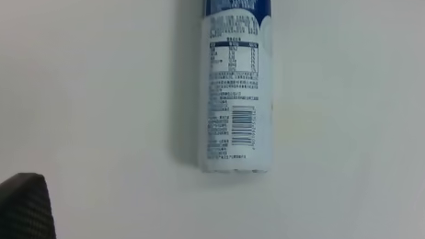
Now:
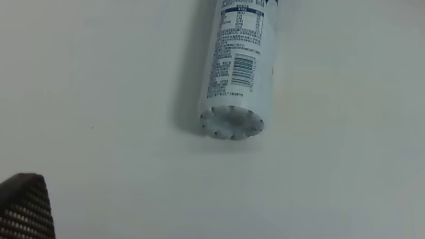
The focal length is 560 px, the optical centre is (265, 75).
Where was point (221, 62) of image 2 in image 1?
[218, 115]
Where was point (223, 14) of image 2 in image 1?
[213, 48]
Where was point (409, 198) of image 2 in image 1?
[412, 220]
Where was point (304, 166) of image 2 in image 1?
[308, 195]
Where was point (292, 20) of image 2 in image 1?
[287, 16]
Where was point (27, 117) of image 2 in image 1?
[15, 163]
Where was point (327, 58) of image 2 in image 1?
[328, 63]
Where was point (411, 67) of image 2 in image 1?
[417, 68]
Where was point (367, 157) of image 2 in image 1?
[371, 180]
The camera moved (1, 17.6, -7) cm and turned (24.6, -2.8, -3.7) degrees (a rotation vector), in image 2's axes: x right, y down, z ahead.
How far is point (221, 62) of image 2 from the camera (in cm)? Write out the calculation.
Same point in image 1: (218, 115)
Lens distortion: small
Without the rotation = (218, 115) rotated by (-24.6, 2.8, 3.7) degrees = (230, 378)
Disparity in y = 378 - 62 = 316 px
Pixels from centre = 378 - 75 = 303 px
Depth = (focal length * move down - pixels from centre * move ahead) / disparity = (560 * 17.6 - 303 * (-7)) / 316 = (9856 - (-2121)) / 316 = 11977 / 316 = 37.9 cm
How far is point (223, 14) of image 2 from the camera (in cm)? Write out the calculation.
Same point in image 1: (213, 48)
Lens distortion: small
Without the rotation = (213, 48) rotated by (-24.6, 2.8, 3.7) degrees = (232, 296)
Disparity in y = 296 - 14 = 282 px
Pixels from centre = 296 - 75 = 221 px
Depth = (focal length * move down - pixels from centre * move ahead) / disparity = (560 * 17.6 - 221 * (-7)) / 282 = (9856 - (-1547)) / 282 = 11403 / 282 = 40.4 cm
